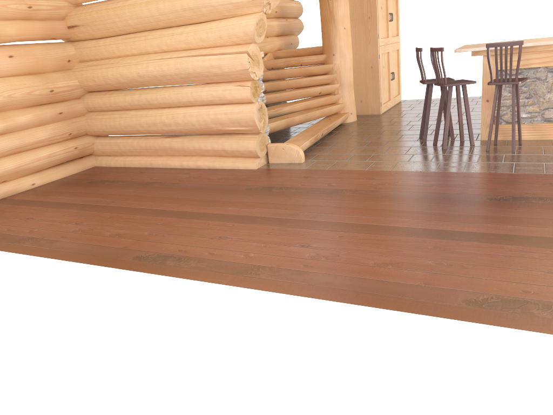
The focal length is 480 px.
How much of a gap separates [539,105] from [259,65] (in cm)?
374

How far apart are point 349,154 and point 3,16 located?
5.05 meters

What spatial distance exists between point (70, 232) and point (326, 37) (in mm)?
6030

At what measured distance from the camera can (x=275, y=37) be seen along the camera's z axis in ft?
30.9

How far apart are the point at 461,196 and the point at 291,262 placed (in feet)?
6.63

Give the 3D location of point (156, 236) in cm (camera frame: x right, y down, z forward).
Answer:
(-113, 27, 453)

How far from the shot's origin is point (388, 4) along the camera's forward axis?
9.75 metres

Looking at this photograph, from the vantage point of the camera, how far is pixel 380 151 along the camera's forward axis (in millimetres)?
6753

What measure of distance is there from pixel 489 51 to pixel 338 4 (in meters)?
3.68

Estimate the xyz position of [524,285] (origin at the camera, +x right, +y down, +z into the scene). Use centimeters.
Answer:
(156, 49, 301)

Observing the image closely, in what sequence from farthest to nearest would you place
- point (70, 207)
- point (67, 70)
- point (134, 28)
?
point (67, 70), point (134, 28), point (70, 207)

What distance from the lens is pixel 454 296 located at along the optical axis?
2.97 m

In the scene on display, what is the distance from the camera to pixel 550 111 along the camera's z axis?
20.7 feet

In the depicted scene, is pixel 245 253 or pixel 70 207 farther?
pixel 70 207

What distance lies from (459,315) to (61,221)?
169 inches

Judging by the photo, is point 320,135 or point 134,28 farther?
point 320,135

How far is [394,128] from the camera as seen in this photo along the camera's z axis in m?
8.24

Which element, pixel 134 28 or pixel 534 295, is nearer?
pixel 534 295

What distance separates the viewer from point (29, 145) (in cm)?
688

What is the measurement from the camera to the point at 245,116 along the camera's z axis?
20.8 ft

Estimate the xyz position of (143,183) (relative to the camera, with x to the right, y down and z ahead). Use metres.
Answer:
(-1.80, -0.33, 6.49)

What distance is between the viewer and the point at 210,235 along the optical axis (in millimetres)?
4404

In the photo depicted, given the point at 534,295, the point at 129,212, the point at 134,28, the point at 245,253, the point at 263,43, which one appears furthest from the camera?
the point at 263,43
